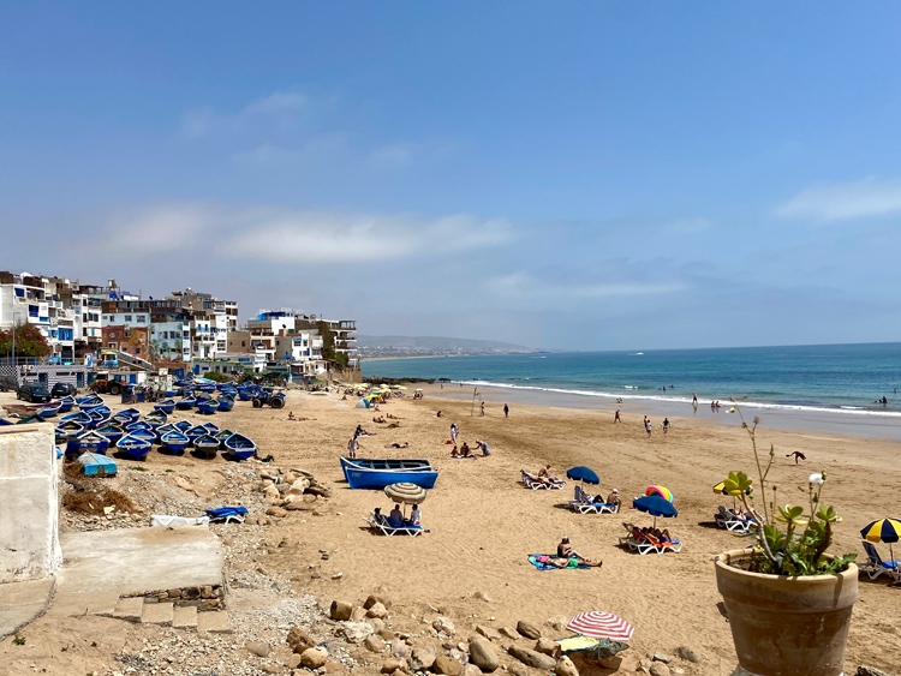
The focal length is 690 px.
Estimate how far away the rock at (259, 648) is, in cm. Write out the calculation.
Edges: (245, 645), (270, 651)
True span ≈ 32.7 cm
Span in the image = √((270 − 245)² + (651 − 645)²) = 26 px
Distance from the camera = focal length × true span ÷ span in the image = 690 × 32.7 ÷ 26 = 867.8 cm
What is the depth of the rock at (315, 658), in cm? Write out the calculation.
Edges: (300, 657), (327, 657)
True span ≈ 34.6 cm
Span in the image = 327 − 300 = 27 px
Distance from the camera = focal length × true span ÷ span in the image = 690 × 34.6 ÷ 27 = 884.2 cm
